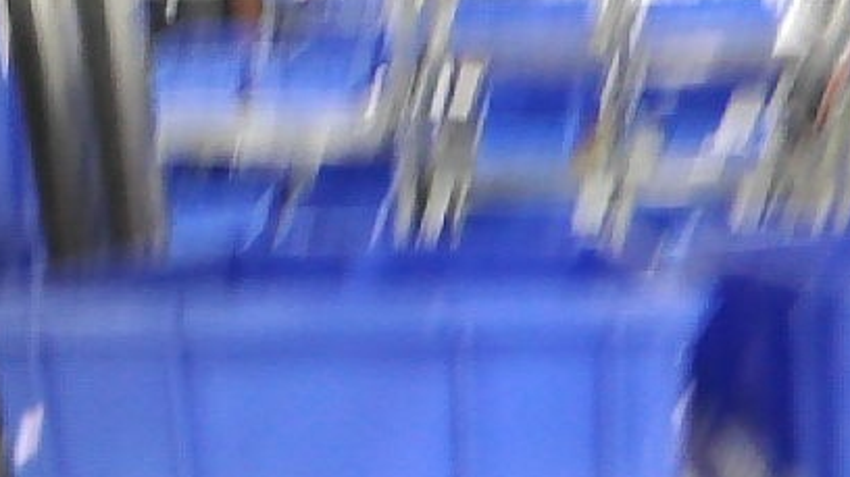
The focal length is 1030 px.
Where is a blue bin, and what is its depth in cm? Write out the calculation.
Pixel: (473, 434)
Edge pixels: (5, 438), (676, 438)
Span in pixels = 676 - 5 = 671 px
Real span ~ 32.9 cm
Distance from the camera = focal length * real span / span in pixels = 1030 * 32.9 / 671 = 50.5 cm
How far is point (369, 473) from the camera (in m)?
0.502
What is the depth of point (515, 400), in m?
0.478
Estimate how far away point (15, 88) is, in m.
0.907
